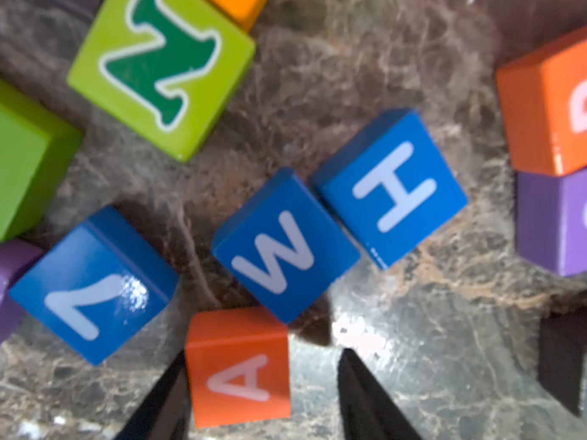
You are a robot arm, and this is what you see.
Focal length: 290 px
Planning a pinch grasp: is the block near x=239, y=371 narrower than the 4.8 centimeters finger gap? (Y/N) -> Y
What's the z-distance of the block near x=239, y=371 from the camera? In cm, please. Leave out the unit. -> 8.4
